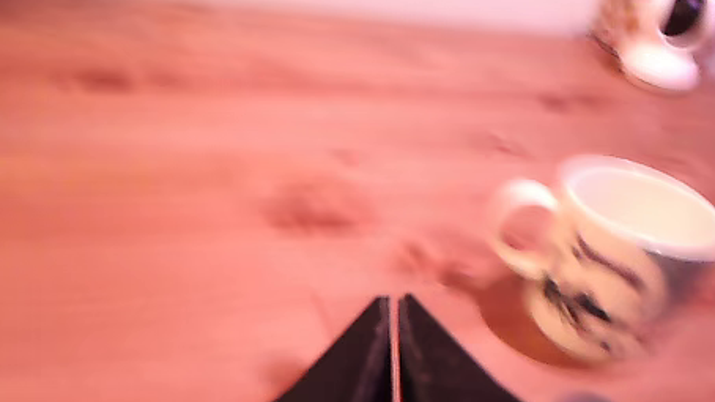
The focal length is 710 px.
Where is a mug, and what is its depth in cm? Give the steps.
Position in the image: (640, 249)
Endpoints: (527, 180), (673, 309)
Span in pixels = √((673 − 527)² + (309 − 180)²) = 195 px
Physical span ≈ 9.5 cm
Depth = focal length × physical span ÷ span in pixels = 710 × 9.5 ÷ 195 = 34.6 cm
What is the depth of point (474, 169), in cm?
53.7
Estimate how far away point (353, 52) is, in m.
0.705
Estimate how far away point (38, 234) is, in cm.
36.9
